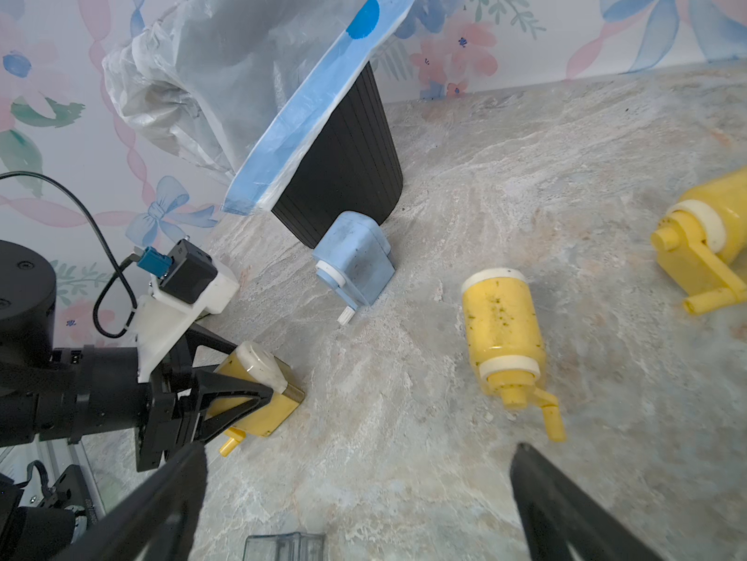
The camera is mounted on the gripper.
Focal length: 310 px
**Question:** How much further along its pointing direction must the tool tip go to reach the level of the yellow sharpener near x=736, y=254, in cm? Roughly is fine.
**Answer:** 11 cm.

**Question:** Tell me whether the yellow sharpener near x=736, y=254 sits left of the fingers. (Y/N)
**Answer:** N

